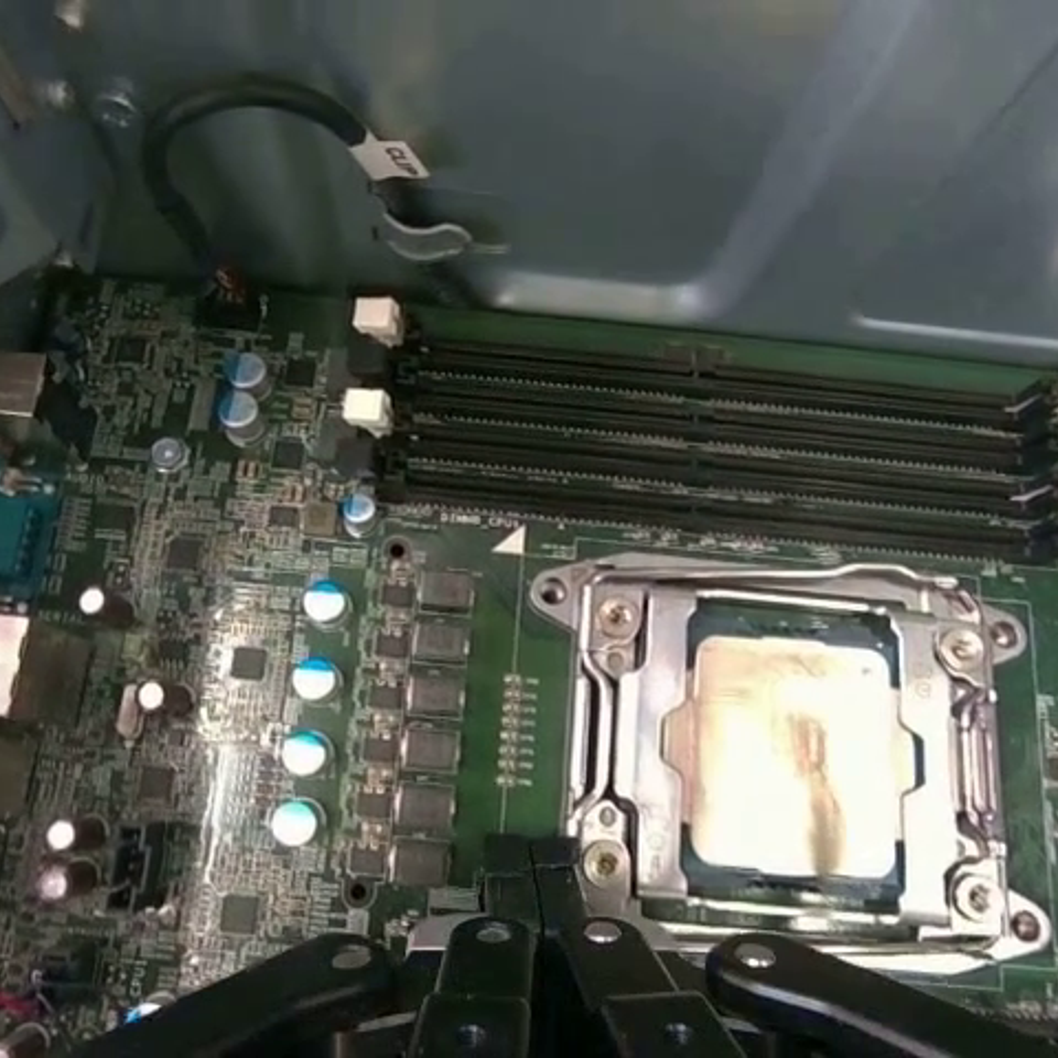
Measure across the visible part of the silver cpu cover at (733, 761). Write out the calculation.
Real size ≈ 8.2 cm
Edge pixels: (571, 754), (998, 773)
Size in the image = √((998 - 571)² + (773 - 754)²) = 427 px
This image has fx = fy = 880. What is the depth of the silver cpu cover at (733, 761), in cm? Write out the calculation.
Distance from the camera = focal length · real size / size in the image = 880 · 8.2 / 427 = 16.9 cm
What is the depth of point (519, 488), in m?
0.182
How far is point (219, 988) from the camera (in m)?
0.095
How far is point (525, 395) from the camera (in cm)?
18.6
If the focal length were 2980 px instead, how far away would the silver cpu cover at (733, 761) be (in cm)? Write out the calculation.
Distance from the camera = focal length · real size / size in the image = 2980 · 8.2 / 427 = 57.2 cm
